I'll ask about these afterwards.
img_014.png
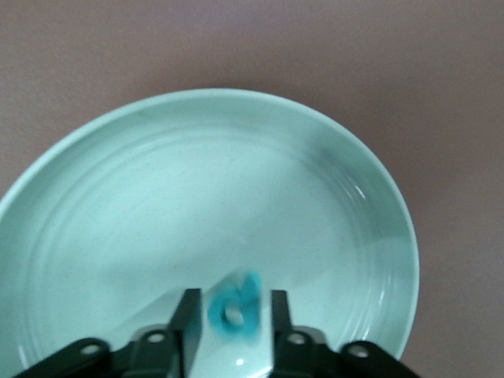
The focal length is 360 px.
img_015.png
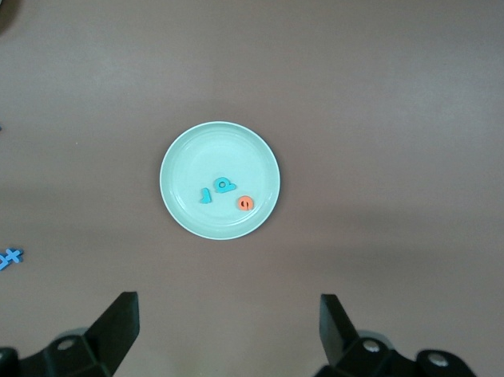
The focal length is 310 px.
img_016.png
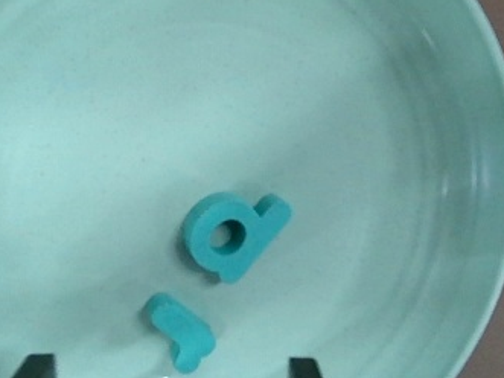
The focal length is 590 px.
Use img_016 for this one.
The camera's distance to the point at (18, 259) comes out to 167 mm.
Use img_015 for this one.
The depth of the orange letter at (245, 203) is 534 mm.
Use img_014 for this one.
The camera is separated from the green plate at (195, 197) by 166 mm.
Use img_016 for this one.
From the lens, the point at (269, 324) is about 200 mm away.
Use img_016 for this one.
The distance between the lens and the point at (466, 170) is 195 mm.
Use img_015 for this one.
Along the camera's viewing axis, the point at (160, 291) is 574 mm out.
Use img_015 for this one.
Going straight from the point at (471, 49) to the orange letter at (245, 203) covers 447 mm.
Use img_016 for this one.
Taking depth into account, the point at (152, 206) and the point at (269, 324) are 58 mm apart.
